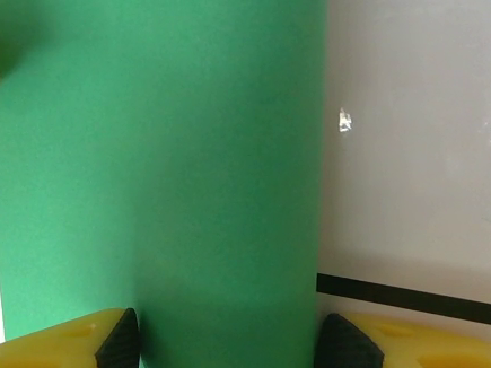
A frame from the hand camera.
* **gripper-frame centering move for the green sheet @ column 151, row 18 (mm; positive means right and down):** [-15, -61]
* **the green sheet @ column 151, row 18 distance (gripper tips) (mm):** 64
